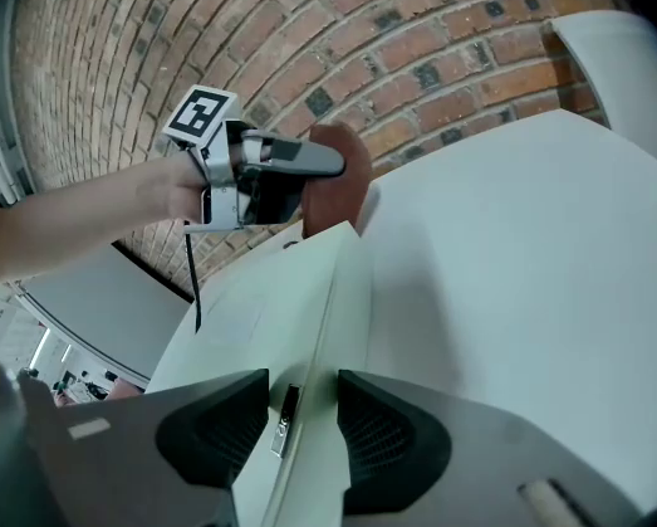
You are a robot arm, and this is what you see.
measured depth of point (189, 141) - 140 mm.
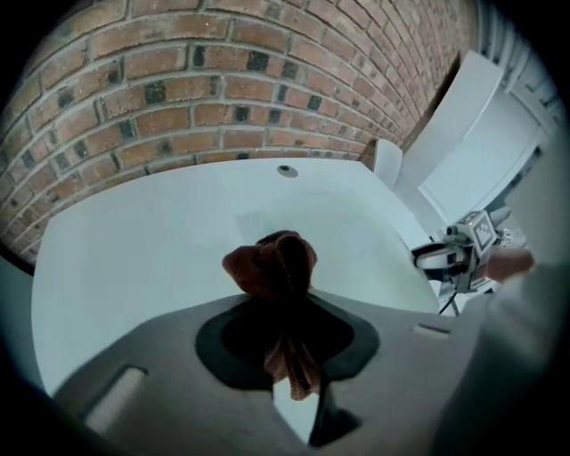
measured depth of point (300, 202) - 291 mm.
